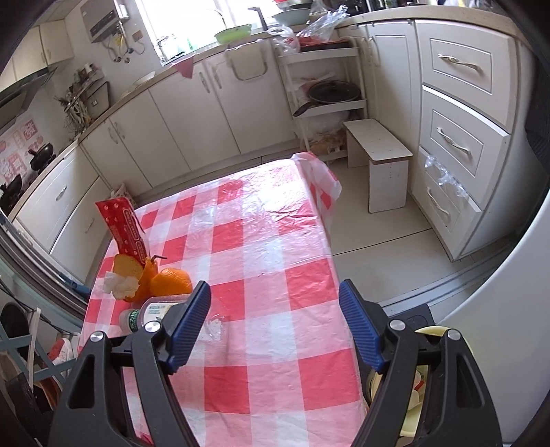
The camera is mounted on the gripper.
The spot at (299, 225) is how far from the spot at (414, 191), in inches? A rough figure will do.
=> About 25 in.
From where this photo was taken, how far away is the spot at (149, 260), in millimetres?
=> About 263 mm.
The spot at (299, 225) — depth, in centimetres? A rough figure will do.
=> About 30 cm.
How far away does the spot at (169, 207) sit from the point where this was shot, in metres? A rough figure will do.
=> About 0.43 m.
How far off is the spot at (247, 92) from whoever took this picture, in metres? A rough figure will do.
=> About 0.95 m.
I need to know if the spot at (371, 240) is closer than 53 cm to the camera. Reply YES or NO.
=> NO.
